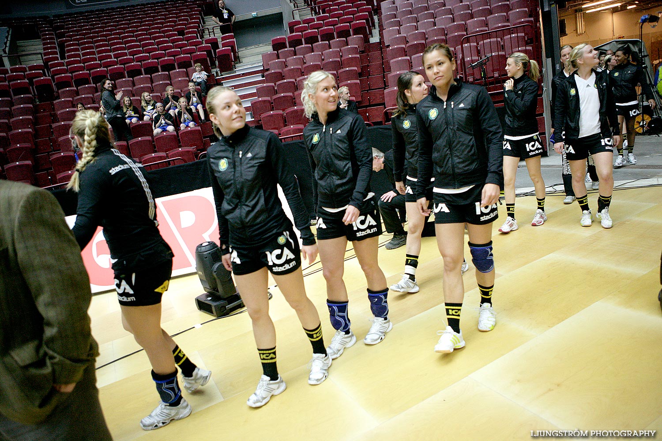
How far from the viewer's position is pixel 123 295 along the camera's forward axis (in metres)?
2.28

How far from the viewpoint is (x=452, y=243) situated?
2584mm

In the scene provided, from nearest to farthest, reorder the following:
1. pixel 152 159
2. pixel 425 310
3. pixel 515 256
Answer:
1. pixel 425 310
2. pixel 515 256
3. pixel 152 159

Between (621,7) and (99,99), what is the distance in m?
17.4

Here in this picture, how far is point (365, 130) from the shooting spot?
271 centimetres

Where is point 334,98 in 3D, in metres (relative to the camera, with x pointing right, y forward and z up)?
(0.02, 2.65, 0.74)

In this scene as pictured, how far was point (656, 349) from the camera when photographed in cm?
229

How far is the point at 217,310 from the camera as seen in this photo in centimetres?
395

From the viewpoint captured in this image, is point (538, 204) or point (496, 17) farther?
point (496, 17)

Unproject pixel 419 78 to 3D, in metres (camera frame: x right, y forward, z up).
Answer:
(0.65, 3.25, 1.05)

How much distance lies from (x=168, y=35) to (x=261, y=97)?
6.89 metres

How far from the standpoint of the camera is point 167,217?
17.7ft

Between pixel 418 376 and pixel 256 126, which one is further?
pixel 256 126

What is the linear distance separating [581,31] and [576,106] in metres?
15.3

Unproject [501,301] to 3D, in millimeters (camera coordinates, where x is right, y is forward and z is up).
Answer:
(1236, 3188, -590)

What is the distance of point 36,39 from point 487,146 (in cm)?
1989

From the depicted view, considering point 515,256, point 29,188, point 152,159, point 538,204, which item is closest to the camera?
point 29,188

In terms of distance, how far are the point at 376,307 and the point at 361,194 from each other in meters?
0.87

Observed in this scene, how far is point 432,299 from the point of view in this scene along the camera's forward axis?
11.5 ft

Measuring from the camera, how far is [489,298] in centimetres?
288

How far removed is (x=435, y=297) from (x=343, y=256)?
1144 millimetres

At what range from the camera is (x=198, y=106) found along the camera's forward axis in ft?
32.0
